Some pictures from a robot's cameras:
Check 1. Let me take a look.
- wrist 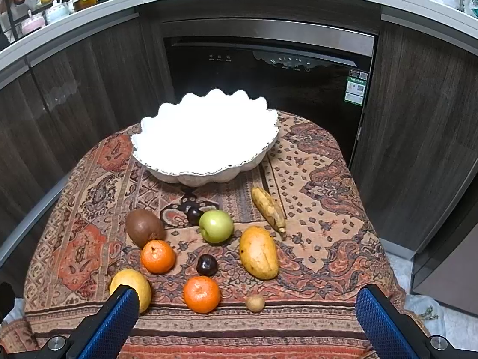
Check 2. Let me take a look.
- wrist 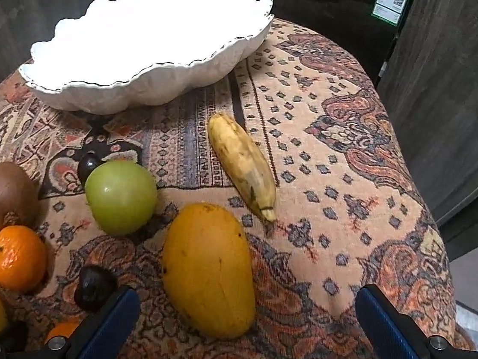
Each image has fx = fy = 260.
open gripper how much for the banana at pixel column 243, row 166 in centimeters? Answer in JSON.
{"answer_cm": 2.8}
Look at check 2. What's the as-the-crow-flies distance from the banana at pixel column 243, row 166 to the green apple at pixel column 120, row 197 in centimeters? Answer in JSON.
{"answer_cm": 7.7}
